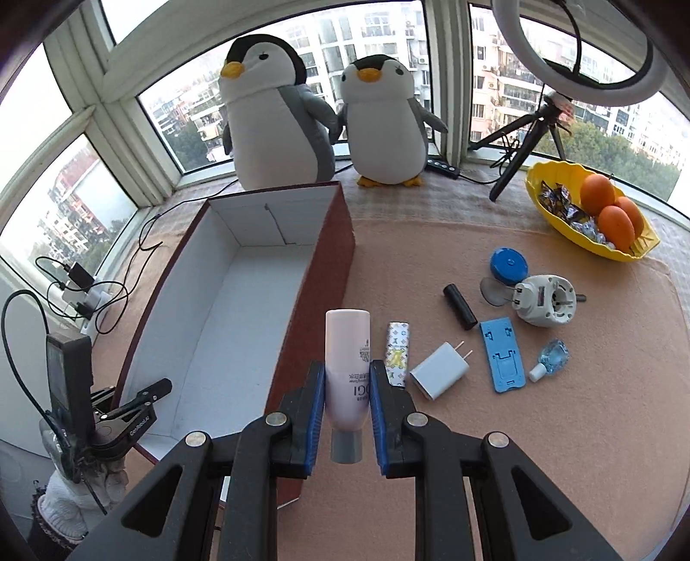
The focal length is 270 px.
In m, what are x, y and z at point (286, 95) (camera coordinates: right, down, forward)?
(-0.086, -0.293, 0.293)

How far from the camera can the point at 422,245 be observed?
33.0cm

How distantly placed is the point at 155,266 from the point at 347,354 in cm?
50.4

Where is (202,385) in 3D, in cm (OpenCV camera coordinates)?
(-17.8, 10.6, 28.1)

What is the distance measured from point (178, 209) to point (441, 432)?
681mm

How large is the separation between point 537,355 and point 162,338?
422 mm

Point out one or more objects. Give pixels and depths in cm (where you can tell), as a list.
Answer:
- small blue bottle [551, 358]: 21.2 cm
- tripod [530, 144]: 27.3 cm
- black cylinder [460, 307]: 26.3 cm
- yellow fruit bowl [591, 216]
- blue lid [509, 264]: 27.8 cm
- pale pink tube [348, 367]: 10.8 cm

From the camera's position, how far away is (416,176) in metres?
0.39

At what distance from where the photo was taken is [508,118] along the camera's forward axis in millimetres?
329

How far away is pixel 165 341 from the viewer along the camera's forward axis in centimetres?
25.7

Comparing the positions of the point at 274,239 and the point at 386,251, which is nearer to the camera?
the point at 386,251

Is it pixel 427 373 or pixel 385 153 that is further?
pixel 385 153

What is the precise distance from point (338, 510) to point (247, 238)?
14.46 inches

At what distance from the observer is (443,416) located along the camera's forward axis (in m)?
0.22

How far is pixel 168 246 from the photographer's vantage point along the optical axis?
0.45m

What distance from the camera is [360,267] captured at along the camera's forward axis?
12.96 inches

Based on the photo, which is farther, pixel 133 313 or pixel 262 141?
pixel 133 313

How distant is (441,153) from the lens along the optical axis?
0.41 m
